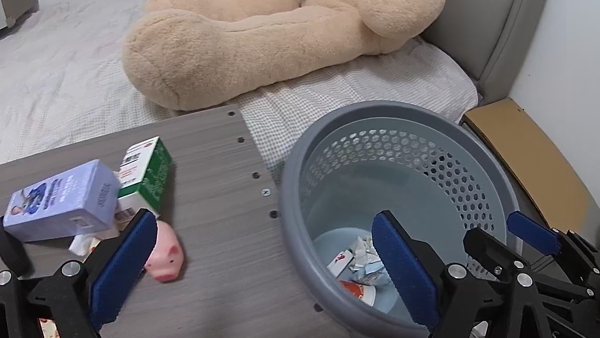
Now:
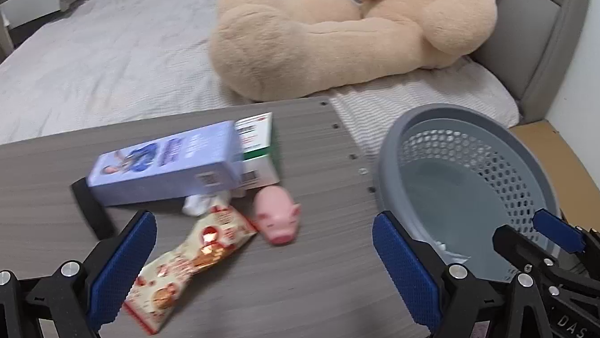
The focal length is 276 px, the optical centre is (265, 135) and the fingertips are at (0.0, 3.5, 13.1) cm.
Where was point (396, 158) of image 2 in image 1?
[304, 173]
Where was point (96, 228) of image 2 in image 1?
[11, 266]
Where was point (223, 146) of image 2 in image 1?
[85, 191]
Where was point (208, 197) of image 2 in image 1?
[89, 237]
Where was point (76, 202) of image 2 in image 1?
out of view
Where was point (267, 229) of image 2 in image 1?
[148, 268]
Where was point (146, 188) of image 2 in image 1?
[42, 228]
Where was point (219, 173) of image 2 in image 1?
[86, 217]
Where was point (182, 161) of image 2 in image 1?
[57, 205]
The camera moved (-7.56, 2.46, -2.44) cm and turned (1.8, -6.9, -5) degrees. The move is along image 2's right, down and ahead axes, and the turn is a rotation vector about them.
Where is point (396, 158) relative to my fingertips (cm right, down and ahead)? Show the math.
In image 1: (304, 173)
Lens distortion: too large to triangulate
Estimated depth ~ 24.7 cm
Right of the camera ~ 12.9 cm
Down from the camera ~ 2.2 cm
Offset = (right, down, depth) - fingertips = (12.9, 2.2, 24.7) - (0.0, 3.5, 13.1) = (12.9, -1.3, 11.6) cm
Is that point where the fingertips would close? no
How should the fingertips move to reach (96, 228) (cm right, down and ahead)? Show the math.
In image 1: (11, 266)
Lens distortion: too large to triangulate
Estimated depth ~ 19.2 cm
Right of the camera ~ -14.3 cm
Down from the camera ~ 7.8 cm
Offset = (right, down, depth) - fingertips = (-14.3, 7.8, 19.2) - (0.0, 3.5, 13.1) = (-14.3, 4.3, 6.1) cm
Is that point where the fingertips would close? no
